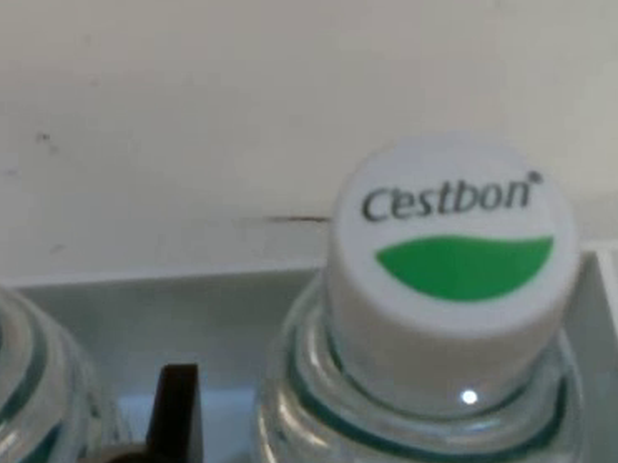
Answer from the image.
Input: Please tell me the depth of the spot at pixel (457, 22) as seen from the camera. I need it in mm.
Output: 403 mm.
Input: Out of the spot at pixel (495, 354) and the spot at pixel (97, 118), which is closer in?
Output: The spot at pixel (495, 354).
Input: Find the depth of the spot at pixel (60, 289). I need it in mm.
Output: 256 mm.
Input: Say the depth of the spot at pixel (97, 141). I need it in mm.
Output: 376 mm.
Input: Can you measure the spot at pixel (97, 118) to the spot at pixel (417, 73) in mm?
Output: 125 mm.
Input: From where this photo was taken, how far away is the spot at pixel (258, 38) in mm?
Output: 401 mm.
